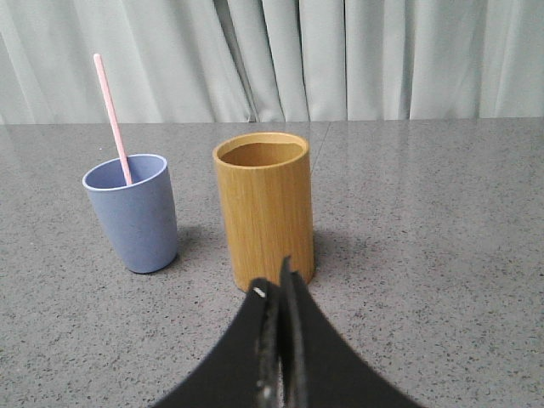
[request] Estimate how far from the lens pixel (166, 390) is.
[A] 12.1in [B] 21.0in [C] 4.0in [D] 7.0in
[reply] [A] 12.1in
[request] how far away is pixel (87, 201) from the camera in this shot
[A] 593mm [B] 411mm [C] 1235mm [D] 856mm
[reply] [A] 593mm
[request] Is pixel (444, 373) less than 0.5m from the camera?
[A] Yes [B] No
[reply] [A] Yes
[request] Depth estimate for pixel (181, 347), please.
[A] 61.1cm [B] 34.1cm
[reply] [B] 34.1cm
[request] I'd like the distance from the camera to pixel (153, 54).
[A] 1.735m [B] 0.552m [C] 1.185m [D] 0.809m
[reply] [D] 0.809m
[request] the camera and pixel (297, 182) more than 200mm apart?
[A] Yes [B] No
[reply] [A] Yes
